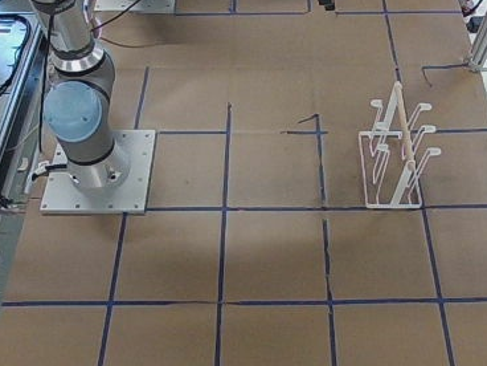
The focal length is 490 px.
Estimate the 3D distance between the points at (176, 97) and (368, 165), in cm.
56.0
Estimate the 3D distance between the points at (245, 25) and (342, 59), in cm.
32.3
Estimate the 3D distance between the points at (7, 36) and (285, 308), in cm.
227.7
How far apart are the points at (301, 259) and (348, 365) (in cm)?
25.7
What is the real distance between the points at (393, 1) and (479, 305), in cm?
103.2
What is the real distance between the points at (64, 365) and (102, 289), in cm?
17.4
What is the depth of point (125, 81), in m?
1.394
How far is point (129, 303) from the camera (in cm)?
106.4
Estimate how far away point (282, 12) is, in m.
1.543
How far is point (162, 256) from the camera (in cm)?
112.1
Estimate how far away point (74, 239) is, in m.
1.145
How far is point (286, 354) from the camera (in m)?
1.005
